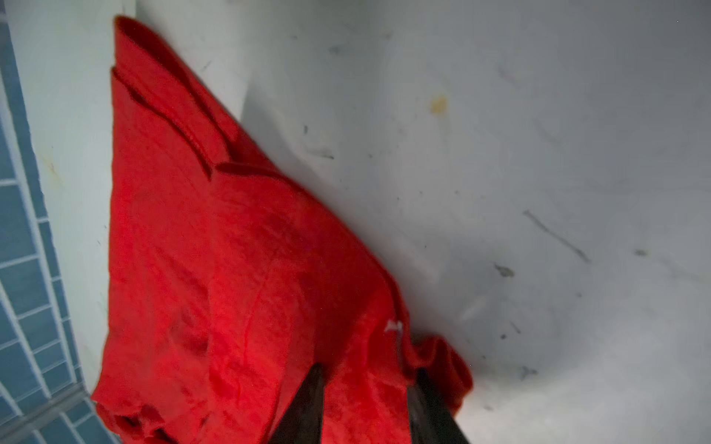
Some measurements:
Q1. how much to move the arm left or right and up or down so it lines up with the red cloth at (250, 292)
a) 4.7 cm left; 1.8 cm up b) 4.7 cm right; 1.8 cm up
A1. a

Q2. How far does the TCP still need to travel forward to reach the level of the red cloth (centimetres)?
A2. 2.1 cm

